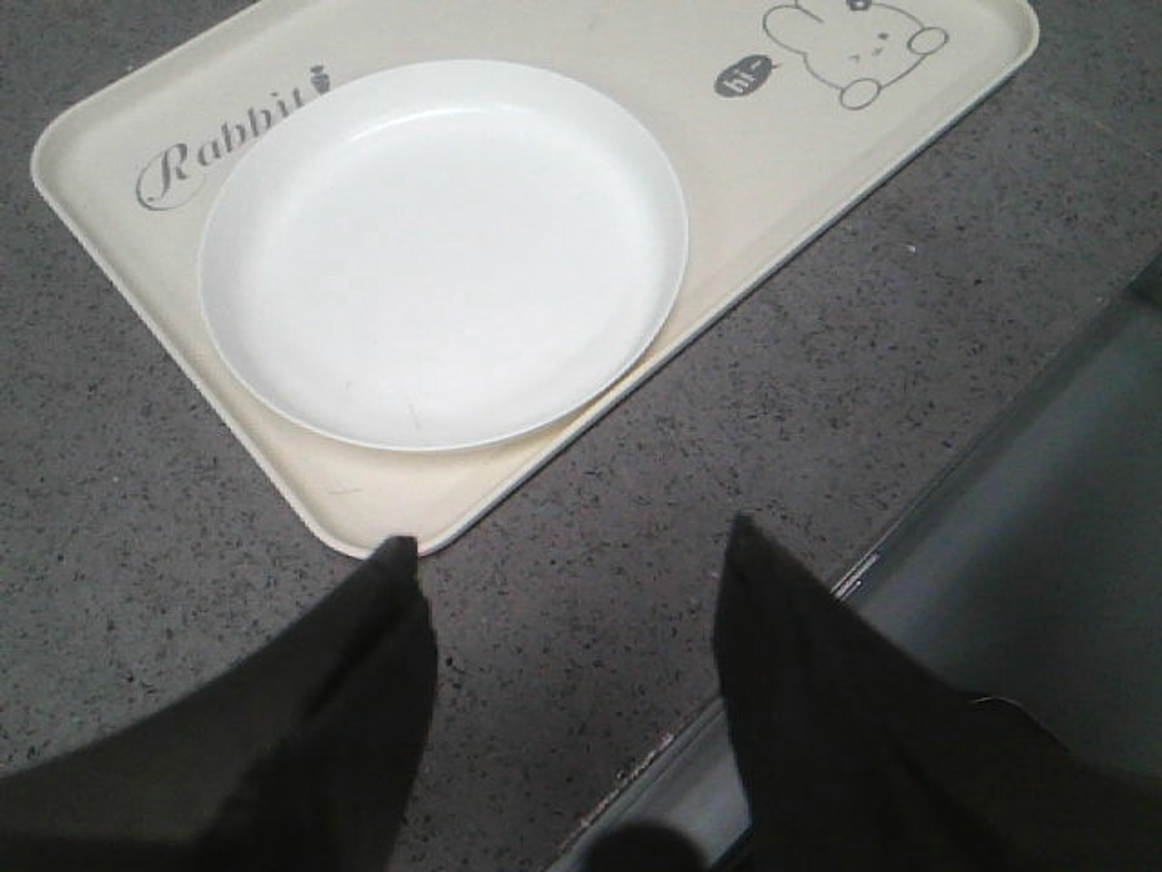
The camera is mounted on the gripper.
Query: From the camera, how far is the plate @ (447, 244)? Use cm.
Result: 35.5 cm
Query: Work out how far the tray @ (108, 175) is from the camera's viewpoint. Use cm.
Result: 38.2 cm
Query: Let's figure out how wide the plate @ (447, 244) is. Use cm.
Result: 18.3 cm
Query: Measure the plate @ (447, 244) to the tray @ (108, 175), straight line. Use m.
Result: 0.154 m
